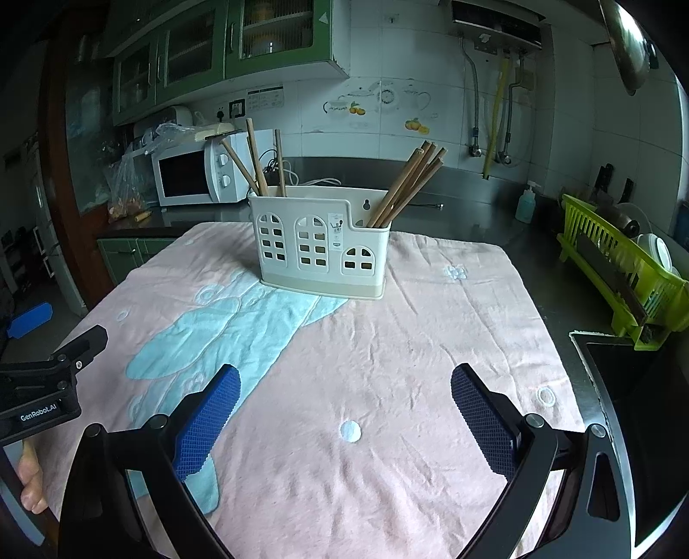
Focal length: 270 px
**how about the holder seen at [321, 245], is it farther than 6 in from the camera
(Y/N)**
Y

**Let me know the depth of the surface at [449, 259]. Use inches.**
19.1 in or so.

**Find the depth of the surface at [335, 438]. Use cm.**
It's roughly 21.2 cm from the lens.

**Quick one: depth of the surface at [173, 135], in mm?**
Around 722 mm.

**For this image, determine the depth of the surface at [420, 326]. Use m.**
Estimated at 0.332 m.

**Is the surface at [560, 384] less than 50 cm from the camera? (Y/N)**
Y

